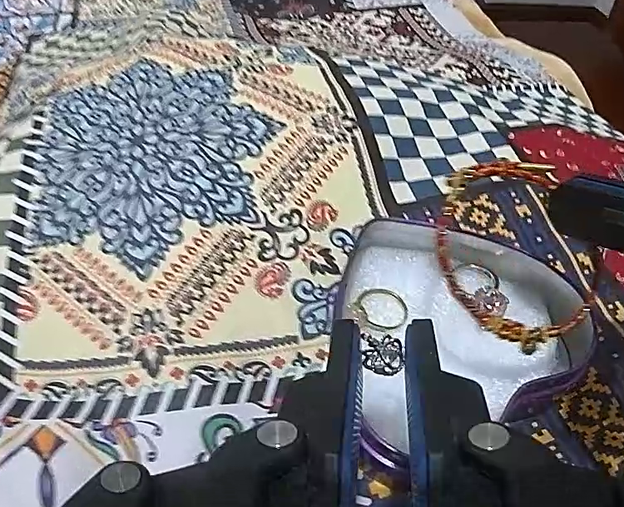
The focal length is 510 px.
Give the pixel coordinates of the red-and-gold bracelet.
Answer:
(473, 246)

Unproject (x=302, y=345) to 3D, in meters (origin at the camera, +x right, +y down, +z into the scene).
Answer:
(-0.004, 0.037, 0.203)

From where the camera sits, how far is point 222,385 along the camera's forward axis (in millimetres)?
184

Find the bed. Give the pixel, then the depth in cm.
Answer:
(153,171), 23.4 cm

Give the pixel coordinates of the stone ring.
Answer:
(490, 292)

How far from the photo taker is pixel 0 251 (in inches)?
7.79

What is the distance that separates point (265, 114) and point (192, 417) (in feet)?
0.518

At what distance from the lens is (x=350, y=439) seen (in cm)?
8.4

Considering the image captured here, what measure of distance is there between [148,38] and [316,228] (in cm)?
19.4

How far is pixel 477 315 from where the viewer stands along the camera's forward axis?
0.621 ft

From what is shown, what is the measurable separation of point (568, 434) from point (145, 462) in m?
0.155

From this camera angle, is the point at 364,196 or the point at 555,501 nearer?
the point at 555,501

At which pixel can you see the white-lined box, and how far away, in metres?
(535, 293), 0.188 metres

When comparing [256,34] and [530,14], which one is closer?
[256,34]

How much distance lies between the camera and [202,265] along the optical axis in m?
0.213

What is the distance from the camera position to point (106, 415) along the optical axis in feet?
0.550

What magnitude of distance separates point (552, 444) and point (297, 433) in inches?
5.23

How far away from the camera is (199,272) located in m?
0.211

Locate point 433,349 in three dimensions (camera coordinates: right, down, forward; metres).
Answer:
(0.026, 0.021, 0.110)

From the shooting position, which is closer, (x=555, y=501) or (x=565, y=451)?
(x=555, y=501)

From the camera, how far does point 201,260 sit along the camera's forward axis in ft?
0.703
